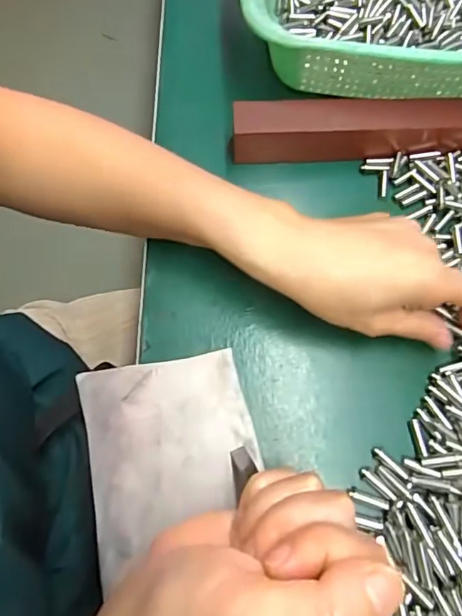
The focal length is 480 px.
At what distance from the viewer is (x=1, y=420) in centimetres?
24.7

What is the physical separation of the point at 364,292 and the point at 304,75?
0.166 m

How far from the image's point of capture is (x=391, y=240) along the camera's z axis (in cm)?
24.8

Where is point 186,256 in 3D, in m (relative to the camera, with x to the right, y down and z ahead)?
(-0.026, -0.034, 0.304)

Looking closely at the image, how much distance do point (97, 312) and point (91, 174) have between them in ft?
0.844

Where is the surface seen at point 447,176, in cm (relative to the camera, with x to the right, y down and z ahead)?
(15.0, -9.0, 31.0)

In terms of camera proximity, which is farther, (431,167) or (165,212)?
(431,167)

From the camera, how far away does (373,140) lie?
30.7 centimetres

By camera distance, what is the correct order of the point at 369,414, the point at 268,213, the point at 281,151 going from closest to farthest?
the point at 268,213, the point at 369,414, the point at 281,151

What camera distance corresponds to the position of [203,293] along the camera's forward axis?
303 millimetres

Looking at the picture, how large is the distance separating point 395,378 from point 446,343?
36 millimetres

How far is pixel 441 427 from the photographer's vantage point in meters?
0.274

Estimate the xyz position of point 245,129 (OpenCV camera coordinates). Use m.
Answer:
(0.009, -0.114, 0.292)

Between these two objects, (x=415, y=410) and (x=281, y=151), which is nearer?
(x=415, y=410)

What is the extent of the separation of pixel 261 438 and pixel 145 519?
0.067 meters

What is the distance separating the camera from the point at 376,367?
28.9 centimetres

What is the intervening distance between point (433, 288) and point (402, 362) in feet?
0.203

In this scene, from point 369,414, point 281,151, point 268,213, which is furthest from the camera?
point 281,151

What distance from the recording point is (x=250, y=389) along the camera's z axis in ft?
0.953

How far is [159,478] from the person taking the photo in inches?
10.91

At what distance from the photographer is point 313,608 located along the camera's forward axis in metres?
0.166

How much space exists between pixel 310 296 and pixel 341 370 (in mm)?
58
